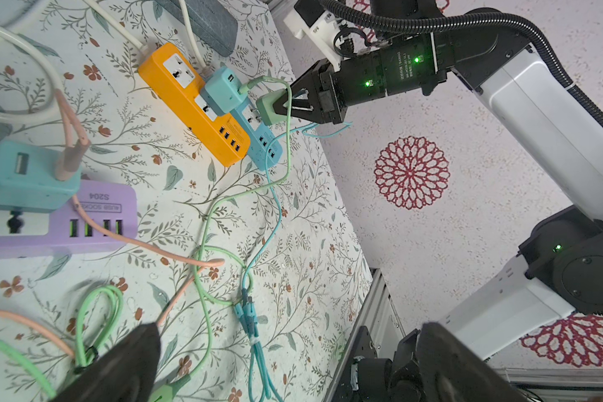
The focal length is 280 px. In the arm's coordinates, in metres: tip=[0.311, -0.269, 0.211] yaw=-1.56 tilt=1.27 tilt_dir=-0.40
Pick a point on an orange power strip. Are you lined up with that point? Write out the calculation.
Orange power strip: at (167, 72)
Going straight down, the gripper lands at: (73, 361)
Offset right in the picture ≈ -0.019 m, ignoring height (the point only appears right of the landing spot because of the viewpoint)
Offset up in the picture ≈ 0.263 m
Picture right, in the arm's axes = (cos(yaw), sin(yaw)) = (cos(-1.56), sin(-1.56)) = (0.011, -1.000)
Picture up, in the arm's axes = (-sin(yaw), cos(yaw)) = (1.000, 0.011)
Move = offset right · picture right + offset up · picture up = -0.019 · (0.011, -1.000) + 0.263 · (1.000, 0.011) = (0.263, 0.022) m
Goal = tip + move = (0.311, -0.269) + (0.263, 0.022) = (0.574, -0.247) m
Length of the move = √(0.263² + 0.022²) = 0.264 m
Lined up (within 0.02 m)? 0.264 ≥ 0.02, so no
